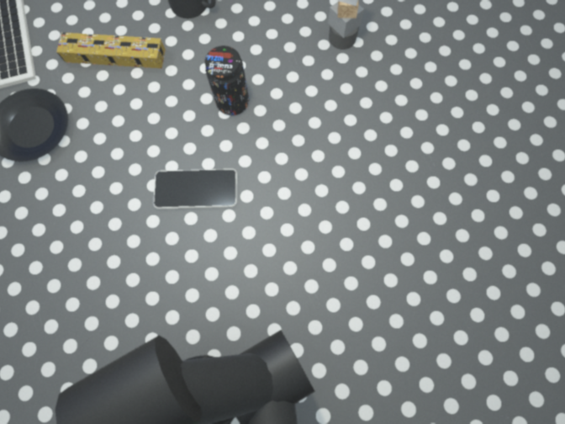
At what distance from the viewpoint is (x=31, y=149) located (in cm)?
86.7

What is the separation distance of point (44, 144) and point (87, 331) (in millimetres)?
377

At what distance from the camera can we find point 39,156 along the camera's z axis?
0.853m

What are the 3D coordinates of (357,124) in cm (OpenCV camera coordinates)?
(15.0, -17.6, 87.8)

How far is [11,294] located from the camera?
0.797 metres

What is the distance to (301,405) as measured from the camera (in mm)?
739

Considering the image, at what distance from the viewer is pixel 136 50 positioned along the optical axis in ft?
2.920

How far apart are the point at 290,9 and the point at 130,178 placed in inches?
19.58

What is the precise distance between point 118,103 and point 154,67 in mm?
104

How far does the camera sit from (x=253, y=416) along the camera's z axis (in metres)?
0.583

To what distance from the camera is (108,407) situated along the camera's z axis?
0.411 metres

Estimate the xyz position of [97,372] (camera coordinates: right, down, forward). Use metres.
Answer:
(-0.186, 0.162, 0.445)

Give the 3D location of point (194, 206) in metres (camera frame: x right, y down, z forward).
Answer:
(-0.165, -0.010, 0.828)

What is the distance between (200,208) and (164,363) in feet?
1.405

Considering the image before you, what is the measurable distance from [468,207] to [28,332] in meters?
0.832

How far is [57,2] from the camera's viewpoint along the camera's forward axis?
97.0 centimetres

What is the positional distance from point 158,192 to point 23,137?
11.98 inches

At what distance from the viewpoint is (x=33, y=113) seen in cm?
89.1
